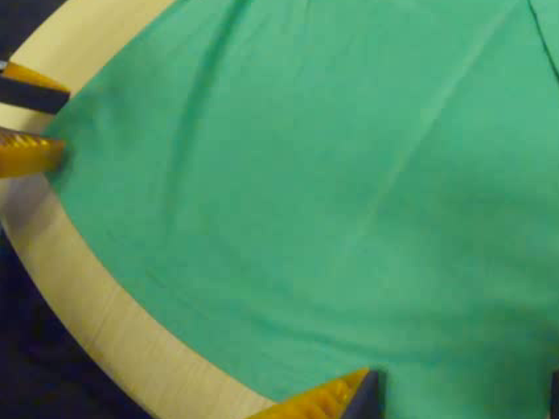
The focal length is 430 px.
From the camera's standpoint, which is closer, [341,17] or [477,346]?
[477,346]

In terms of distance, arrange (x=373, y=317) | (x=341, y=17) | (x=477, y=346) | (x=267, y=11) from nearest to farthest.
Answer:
(x=477, y=346)
(x=373, y=317)
(x=341, y=17)
(x=267, y=11)

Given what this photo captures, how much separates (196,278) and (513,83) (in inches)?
7.33

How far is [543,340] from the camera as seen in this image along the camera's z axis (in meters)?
0.122

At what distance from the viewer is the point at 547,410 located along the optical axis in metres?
0.111

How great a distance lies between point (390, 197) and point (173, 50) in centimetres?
22.2

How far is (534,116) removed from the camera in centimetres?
16.1

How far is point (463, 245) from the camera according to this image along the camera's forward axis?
5.94 inches

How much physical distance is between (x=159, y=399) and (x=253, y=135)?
0.515 ft

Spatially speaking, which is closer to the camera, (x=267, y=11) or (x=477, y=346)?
(x=477, y=346)

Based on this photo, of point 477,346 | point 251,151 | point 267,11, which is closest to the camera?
point 477,346

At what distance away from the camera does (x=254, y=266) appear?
0.187 m

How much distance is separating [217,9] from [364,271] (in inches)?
10.35

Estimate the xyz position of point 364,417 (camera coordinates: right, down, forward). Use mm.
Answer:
(20, 75, 121)

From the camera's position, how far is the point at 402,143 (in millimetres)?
183

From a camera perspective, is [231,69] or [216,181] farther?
[231,69]

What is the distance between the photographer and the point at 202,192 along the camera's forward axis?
0.220 m

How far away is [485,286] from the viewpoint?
141 mm

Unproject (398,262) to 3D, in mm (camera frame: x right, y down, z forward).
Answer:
(46, 24, 160)

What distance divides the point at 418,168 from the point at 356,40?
0.108m

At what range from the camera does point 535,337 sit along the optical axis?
12.4 cm

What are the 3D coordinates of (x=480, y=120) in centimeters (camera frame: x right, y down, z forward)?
(8.9, -4.6, 17.2)

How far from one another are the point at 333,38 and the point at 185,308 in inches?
7.33
